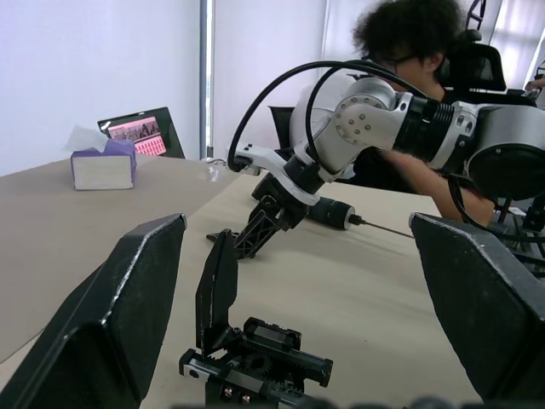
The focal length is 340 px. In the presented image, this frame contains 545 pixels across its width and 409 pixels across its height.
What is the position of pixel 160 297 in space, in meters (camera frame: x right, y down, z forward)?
(-0.026, 0.022, 0.079)

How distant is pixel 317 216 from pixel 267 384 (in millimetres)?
367

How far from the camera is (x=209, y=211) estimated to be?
1.757 ft

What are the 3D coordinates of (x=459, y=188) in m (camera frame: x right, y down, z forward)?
(0.184, -0.015, 0.331)

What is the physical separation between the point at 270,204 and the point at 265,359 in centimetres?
21.2

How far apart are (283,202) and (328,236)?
129mm

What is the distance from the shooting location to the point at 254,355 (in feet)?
0.658

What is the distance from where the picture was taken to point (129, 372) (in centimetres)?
6.4

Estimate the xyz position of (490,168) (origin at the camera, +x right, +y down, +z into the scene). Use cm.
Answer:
(18.5, -3.0, 28.4)

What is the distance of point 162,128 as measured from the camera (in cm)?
105.1

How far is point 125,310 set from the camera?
0.063 metres

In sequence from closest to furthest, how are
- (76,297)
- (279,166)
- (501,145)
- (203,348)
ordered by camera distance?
(76,297), (203,348), (501,145), (279,166)

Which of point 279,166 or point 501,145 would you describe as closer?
point 501,145

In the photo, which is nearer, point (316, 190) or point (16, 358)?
point (16, 358)

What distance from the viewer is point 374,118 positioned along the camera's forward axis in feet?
1.046

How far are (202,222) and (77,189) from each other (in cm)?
25.1

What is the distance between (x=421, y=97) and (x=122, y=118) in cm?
80.8

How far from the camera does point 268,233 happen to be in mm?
392

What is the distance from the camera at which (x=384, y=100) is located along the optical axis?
31.4cm

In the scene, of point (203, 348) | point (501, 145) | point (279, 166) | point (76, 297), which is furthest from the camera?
point (279, 166)

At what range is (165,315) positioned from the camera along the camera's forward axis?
0.083 m

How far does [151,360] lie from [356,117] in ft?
0.980

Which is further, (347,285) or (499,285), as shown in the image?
(347,285)
